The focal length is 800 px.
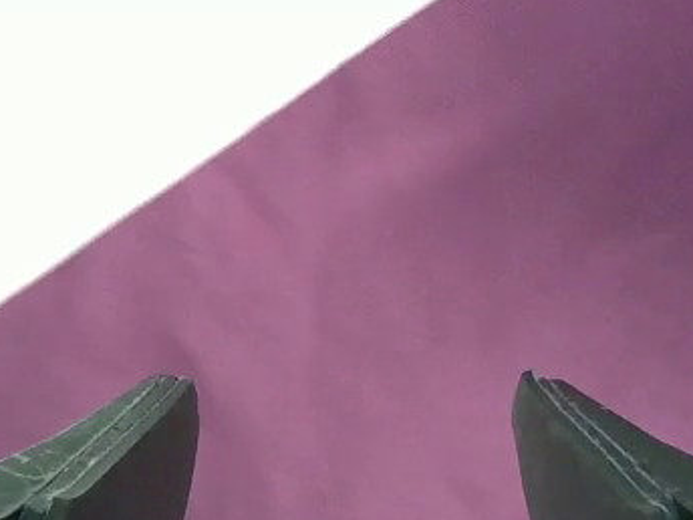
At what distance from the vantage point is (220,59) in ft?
0.700

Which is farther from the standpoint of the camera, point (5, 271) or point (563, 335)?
point (5, 271)

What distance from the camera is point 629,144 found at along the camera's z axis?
0.173 m

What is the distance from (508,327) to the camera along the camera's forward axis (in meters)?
0.201

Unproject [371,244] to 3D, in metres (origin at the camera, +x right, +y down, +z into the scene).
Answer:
(0.007, -0.004, 0.208)

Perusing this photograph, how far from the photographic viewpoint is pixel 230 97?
21.6 centimetres

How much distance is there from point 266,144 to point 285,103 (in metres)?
0.012

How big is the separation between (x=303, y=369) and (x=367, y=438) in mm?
28

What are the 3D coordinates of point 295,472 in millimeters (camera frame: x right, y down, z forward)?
(-16, 67, 247)

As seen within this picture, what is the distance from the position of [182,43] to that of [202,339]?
0.087 m

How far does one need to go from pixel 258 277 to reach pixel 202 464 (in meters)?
0.078

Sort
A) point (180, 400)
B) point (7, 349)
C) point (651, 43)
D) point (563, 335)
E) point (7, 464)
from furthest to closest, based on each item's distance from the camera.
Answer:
point (7, 349)
point (563, 335)
point (651, 43)
point (180, 400)
point (7, 464)

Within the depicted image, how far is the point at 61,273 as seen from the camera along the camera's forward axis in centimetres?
25.4

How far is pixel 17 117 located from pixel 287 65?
96 mm

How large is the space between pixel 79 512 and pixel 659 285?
0.464ft

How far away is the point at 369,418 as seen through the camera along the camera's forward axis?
22.8 centimetres

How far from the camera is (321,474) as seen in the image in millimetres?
244

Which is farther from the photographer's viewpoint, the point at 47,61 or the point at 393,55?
the point at 47,61

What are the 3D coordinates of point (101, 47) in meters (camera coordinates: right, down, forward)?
(-0.069, -0.060, 0.226)

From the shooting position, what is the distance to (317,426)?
23.7 centimetres

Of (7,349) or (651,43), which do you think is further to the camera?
(7,349)

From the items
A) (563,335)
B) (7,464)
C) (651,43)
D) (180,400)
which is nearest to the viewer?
(7,464)

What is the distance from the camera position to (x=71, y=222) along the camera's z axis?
0.837 ft
